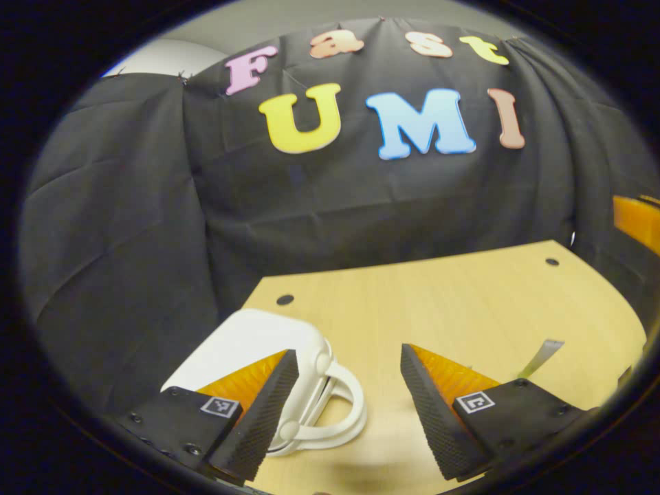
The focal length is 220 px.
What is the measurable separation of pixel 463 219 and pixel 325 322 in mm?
787

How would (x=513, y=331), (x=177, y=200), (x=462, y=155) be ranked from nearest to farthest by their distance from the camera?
(x=513, y=331) < (x=462, y=155) < (x=177, y=200)

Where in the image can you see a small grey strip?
(542, 357)

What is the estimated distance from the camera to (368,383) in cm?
34.5

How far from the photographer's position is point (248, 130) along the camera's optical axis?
3.103 feet

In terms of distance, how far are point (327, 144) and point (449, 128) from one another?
56.1cm

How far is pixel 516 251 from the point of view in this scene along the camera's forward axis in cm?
61.0

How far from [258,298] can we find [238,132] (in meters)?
0.96

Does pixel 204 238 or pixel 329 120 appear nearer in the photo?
pixel 329 120

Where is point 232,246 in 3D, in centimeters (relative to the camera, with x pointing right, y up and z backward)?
(-55.1, 0.9, -116.0)

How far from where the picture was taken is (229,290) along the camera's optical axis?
4.116 feet

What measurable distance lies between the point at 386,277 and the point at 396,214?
0.39 m

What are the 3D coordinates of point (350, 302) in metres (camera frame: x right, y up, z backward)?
(0.059, -0.178, -0.611)

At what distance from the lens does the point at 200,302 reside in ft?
3.44

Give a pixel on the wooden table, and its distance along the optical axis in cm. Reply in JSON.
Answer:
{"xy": [455, 302], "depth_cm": 49.3}

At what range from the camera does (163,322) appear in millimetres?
764

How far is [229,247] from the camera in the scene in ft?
3.82

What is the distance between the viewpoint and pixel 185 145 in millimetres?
990

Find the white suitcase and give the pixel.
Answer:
[252, 354]

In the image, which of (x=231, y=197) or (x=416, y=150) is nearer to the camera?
(x=416, y=150)
